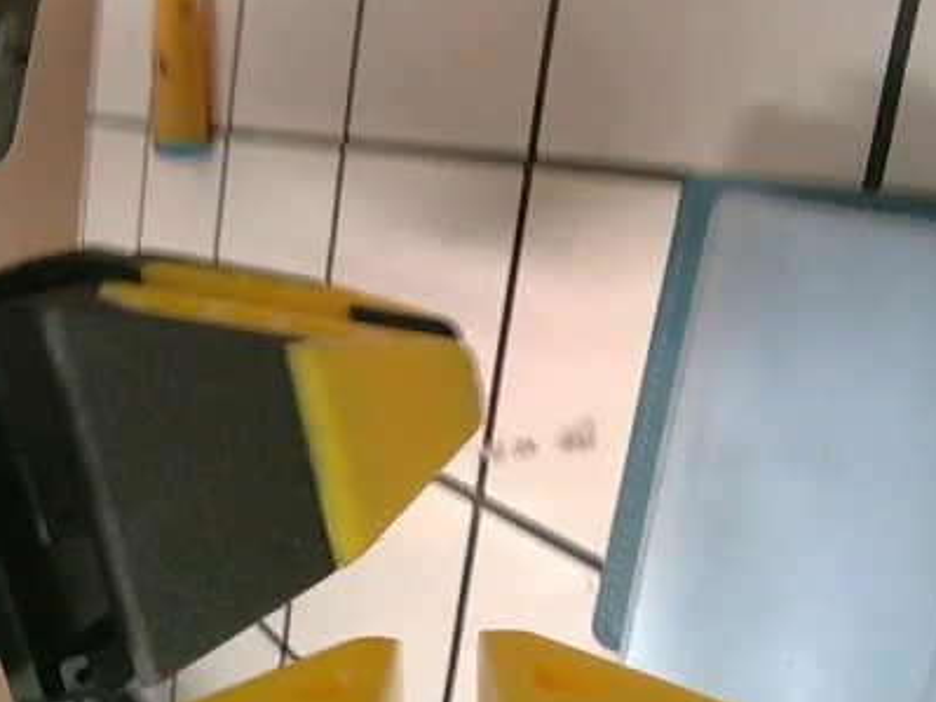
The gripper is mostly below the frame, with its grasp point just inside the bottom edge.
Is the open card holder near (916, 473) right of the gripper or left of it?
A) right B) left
A
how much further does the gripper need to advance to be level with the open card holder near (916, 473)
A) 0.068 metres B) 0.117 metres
A
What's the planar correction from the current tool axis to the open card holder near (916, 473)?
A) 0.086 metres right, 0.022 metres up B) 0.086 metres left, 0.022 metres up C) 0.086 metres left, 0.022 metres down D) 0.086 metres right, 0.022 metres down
D
